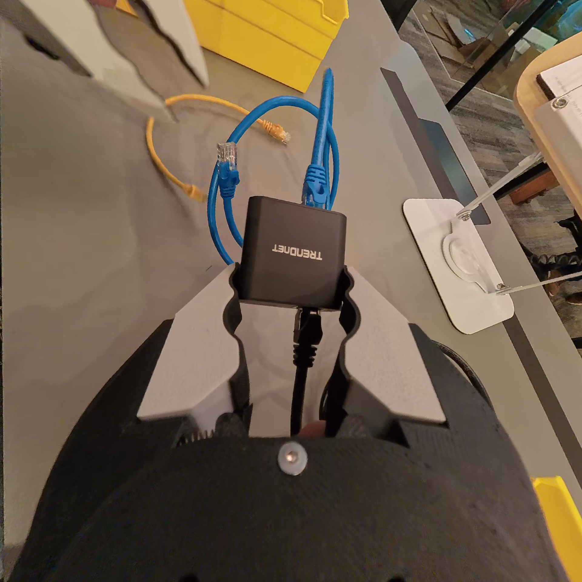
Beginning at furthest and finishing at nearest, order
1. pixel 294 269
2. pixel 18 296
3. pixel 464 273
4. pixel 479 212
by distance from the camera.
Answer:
pixel 479 212, pixel 464 273, pixel 18 296, pixel 294 269

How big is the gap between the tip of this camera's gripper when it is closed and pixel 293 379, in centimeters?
12.9

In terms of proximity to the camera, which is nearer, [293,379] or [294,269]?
[294,269]

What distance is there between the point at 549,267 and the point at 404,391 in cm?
215.2

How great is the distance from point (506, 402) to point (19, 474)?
1.640ft

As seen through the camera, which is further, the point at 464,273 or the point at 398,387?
the point at 464,273

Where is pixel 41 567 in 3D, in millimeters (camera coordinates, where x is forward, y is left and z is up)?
(40, 40, -45)

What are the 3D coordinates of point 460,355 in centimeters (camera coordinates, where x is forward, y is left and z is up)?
(33.1, -23.0, -8.7)

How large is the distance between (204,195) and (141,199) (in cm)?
5.8

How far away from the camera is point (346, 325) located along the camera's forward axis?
0.108m

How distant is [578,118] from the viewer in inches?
9.43

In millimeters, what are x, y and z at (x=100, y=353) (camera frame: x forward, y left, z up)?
(185, 145, -48)

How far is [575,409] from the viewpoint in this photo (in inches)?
15.25

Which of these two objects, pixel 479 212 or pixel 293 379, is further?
pixel 479 212

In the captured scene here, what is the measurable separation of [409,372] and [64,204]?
0.284 m

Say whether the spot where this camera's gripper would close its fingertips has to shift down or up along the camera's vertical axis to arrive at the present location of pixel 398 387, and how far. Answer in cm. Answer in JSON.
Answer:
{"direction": "down", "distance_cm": 4.2}

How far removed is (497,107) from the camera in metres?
2.834

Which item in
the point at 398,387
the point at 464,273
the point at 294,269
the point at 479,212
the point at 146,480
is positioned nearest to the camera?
the point at 146,480

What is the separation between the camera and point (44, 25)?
13.6 cm

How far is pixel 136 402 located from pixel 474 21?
5.821 m

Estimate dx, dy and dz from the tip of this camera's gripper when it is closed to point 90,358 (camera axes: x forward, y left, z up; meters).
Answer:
(0.030, 0.150, -0.065)

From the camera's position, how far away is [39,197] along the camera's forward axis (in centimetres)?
20.4

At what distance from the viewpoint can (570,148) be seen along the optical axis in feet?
0.794

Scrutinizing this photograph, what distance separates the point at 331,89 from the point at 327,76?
1.2cm

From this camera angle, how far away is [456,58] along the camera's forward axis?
2.800 meters

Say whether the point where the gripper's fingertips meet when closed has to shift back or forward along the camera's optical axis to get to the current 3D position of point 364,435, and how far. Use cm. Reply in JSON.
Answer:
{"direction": "back", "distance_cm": 9.6}

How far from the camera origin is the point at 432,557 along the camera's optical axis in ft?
0.126
